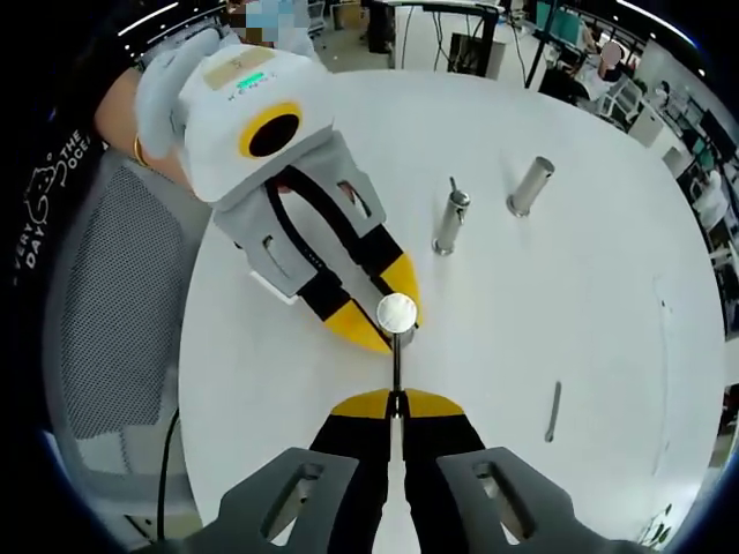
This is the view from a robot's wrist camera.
**Question:** Which of point (304, 253) and point (265, 309) is at the greater distance from the camera?
**Answer:** Looking at point (304, 253) and point (265, 309), the one further back is point (265, 309).

**Question:** I'd like the distance from the camera to point (517, 384). (in inches)
**Answer:** Point (517, 384) sits 6.2 inches from the camera.

**Question:** In three-dimensional space, how far apart are point (517, 384) and point (265, 309)? (in inches)
**Answer:** The segment joining point (517, 384) and point (265, 309) has a length of 8.2 inches.

**Question:** I'd like the distance from the camera to point (403, 347). (in inches)
**Answer:** From where the picture was taken, point (403, 347) is about 6.5 inches away.

**Question:** How far does point (398, 300) lie from the point of view of this shot? (in inches)
**Answer:** From where the picture was taken, point (398, 300) is about 4.5 inches away.

**Question:** between point (410, 82) and point (331, 201) which is further from camera
**Answer:** For point (410, 82) versus point (331, 201), the deeper object is point (410, 82).

**Question:** distance point (304, 253) and point (403, 347)
(in inches)
**Answer:** Point (304, 253) and point (403, 347) sit about 3.6 inches from each other.

